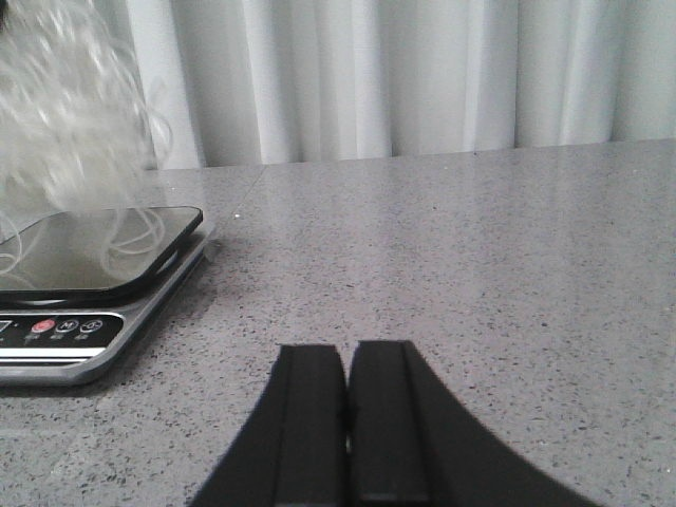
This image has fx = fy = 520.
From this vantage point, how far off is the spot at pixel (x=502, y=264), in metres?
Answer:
about 0.378 m
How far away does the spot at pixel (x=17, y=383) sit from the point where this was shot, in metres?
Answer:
about 0.274 m
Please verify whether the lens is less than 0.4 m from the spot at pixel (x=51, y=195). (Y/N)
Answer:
Y
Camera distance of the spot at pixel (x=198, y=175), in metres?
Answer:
about 0.679 m
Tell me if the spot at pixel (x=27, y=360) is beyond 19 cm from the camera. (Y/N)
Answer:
Y
